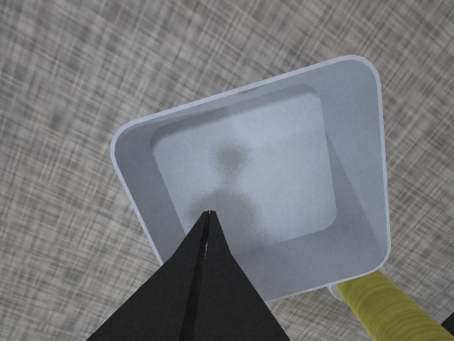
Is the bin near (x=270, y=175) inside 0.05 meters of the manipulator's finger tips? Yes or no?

No.

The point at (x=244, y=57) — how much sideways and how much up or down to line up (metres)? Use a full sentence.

Aiming the tool tip at the point at (x=244, y=57) without moving forward requires 0.037 meters right and 0.143 meters up.

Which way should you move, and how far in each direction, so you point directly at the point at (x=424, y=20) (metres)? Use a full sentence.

To line the gripper up with the point at (x=424, y=20), it should move 0.247 meters right and 0.184 meters up.

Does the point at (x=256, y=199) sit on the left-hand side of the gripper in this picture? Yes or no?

No.

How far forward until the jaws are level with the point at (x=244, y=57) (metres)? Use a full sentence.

The gripper's remaining advance to be level with the point at (x=244, y=57) is 0.110 meters.

